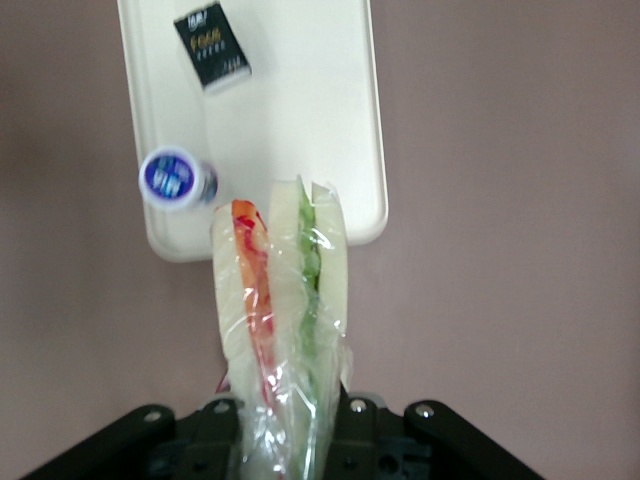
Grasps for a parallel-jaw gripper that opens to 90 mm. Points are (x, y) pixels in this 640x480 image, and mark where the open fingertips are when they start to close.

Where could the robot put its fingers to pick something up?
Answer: [[172, 220], [189, 141]]

